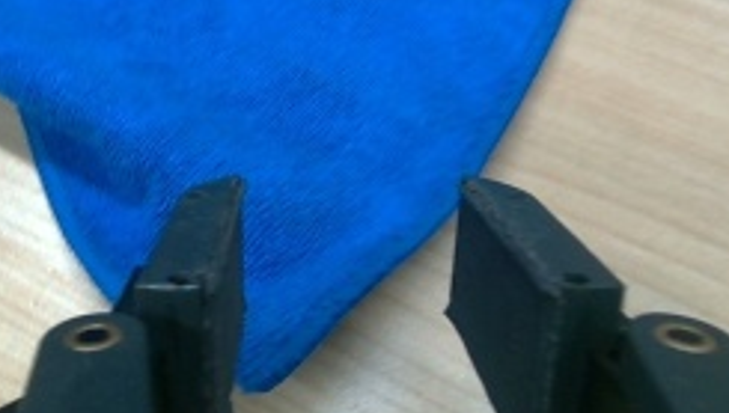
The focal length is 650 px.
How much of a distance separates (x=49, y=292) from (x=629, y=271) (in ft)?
0.442

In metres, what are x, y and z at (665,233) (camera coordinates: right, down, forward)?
(0.070, 0.006, 0.160)

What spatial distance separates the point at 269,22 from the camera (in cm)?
19.2

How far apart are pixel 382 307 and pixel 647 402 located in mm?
85

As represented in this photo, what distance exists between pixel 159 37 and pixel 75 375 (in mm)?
149

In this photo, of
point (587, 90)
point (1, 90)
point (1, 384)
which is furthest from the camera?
point (587, 90)

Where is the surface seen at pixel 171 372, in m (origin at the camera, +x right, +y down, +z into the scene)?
(-0.022, 0.018, 0.070)

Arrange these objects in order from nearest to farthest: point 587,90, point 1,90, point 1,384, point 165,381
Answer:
point 165,381, point 1,384, point 1,90, point 587,90

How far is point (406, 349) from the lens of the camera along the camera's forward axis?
0.469ft

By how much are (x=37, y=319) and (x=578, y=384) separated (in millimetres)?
120

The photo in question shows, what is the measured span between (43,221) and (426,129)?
0.101 meters

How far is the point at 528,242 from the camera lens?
86 millimetres

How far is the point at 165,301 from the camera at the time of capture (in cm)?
6.9

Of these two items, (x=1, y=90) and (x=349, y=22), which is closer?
(x=1, y=90)

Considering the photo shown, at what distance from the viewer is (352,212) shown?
0.157m

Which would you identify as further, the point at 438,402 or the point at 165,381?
the point at 438,402

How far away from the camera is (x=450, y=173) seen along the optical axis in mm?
163

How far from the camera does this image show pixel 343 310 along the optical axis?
0.142 meters

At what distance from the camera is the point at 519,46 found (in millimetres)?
186

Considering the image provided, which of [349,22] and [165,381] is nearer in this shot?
[165,381]

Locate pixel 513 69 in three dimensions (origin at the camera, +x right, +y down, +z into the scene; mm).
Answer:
(40, -38, 182)

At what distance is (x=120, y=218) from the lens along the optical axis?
0.153m

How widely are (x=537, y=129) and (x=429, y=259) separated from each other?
0.162 ft
